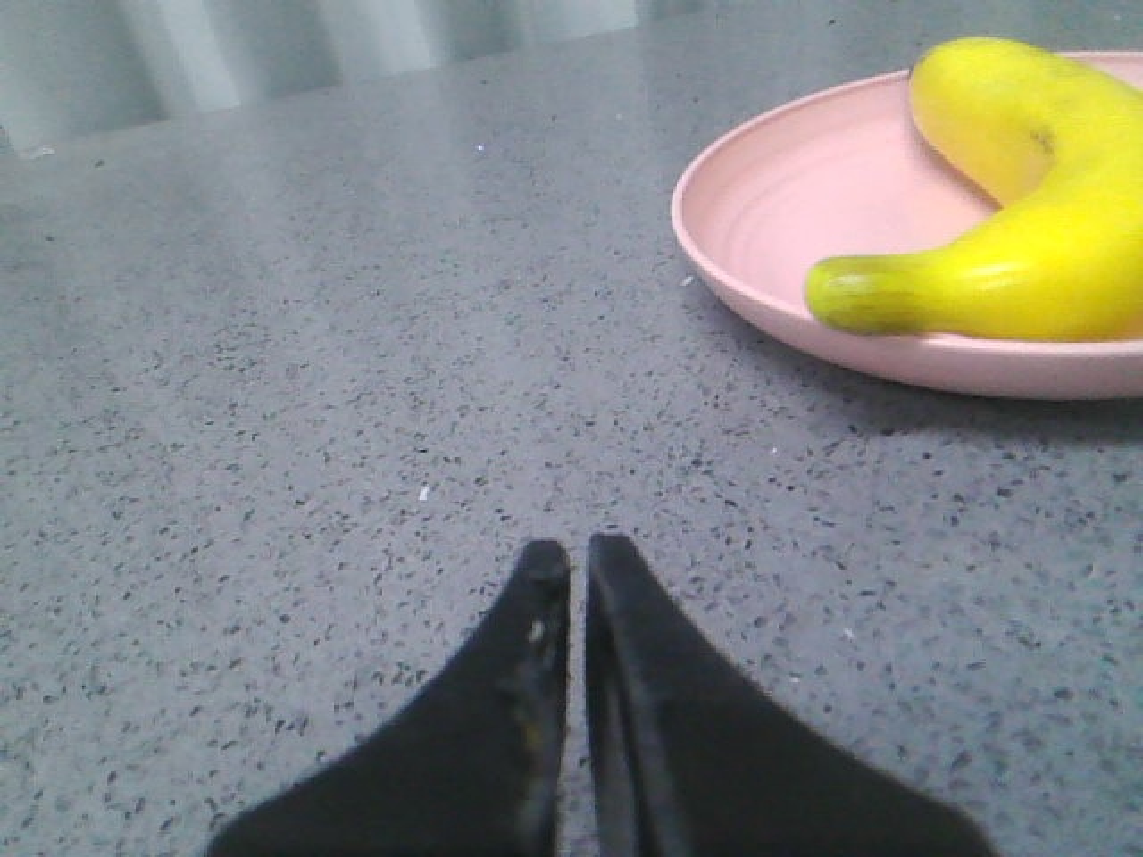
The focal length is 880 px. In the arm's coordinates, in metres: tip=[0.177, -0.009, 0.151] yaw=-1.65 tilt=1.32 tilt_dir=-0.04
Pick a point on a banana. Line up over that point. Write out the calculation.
Banana: pixel (1017, 231)
Where the gripper would land: (602, 828)
Gap right in the image ≈ 0.097 m
Gap up in the image ≈ 0.102 m
Image right, in the arm's axes = (cos(yaw), sin(yaw)) = (cos(-1.65), sin(-1.65)) = (-0.079, -0.997)
Image up, in the arm's axes = (-sin(yaw), cos(yaw)) = (0.997, -0.079)
Move = gap right × image right + gap up × image up = 0.097 × (-0.079, -0.997) + 0.102 × (0.997, -0.079) = (0.094, -0.105) m
Goal = tip + move = (0.177, -0.009) + (0.094, -0.105) = (0.271, -0.114) m
Length of the move = √(0.094² + (-0.105)²) = 0.141 m
Lined up already (within 0.02 m)? 0.141 ≥ 0.02, so no
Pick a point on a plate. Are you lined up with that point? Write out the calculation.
Plate: pixel (788, 197)
Where the gripper would land: (602, 828)
Gap right in the image ≈ 0.074 m
Gap up in the image ≈ 0.224 m
Image right, in the arm's axes = (cos(yaw), sin(yaw)) = (cos(-1.65), sin(-1.65)) = (-0.079, -0.997)
Image up, in the arm's axes = (-sin(yaw), cos(yaw)) = (0.997, -0.079)
Move = gap right × image right + gap up × image up = 0.074 × (-0.079, -0.997) + 0.224 × (0.997, -0.079) = (0.217, -0.091) m
Goal = tip + move = (0.177, -0.009) + (0.217, -0.091) = (0.394, -0.100) m
Length of the move = √(0.217² + (-0.091)²) = 0.235 m
Lined up (within 0.02 m)? 0.235 ≥ 0.02, so no
